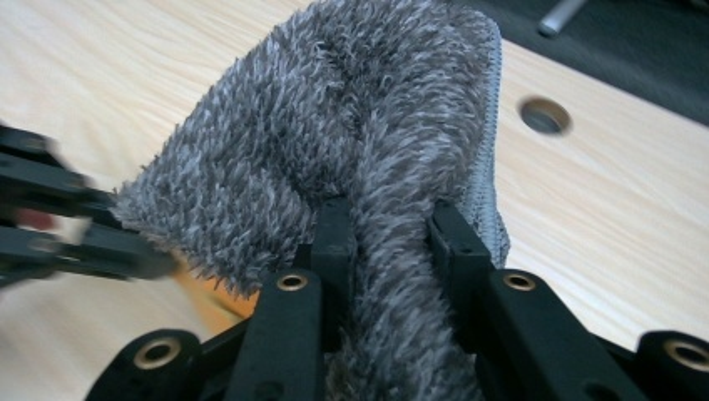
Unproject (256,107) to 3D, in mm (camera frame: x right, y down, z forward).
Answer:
(-31, -31, 118)

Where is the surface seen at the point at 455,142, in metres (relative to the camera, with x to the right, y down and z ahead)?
(0.028, -0.016, 0.099)

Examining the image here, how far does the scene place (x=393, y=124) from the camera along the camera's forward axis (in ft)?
0.350

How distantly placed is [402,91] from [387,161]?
0.027 metres

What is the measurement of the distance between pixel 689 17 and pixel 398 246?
2.200 m

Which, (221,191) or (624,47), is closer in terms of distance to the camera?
(221,191)

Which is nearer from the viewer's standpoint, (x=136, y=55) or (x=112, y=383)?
(x=112, y=383)

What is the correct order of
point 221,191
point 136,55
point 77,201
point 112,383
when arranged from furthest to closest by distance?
1. point 136,55
2. point 77,201
3. point 221,191
4. point 112,383

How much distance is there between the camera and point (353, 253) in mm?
85

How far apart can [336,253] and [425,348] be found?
1.05 inches

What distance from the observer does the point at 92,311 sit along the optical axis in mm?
227

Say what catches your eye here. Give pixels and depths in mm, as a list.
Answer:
- grey fluffy cloth [368,142]: 110 mm

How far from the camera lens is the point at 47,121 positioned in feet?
0.994

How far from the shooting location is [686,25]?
1.532 m

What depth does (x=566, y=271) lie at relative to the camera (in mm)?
259

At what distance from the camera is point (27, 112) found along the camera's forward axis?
1.007 feet

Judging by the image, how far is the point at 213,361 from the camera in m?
0.064

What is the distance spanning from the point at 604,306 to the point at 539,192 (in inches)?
3.70
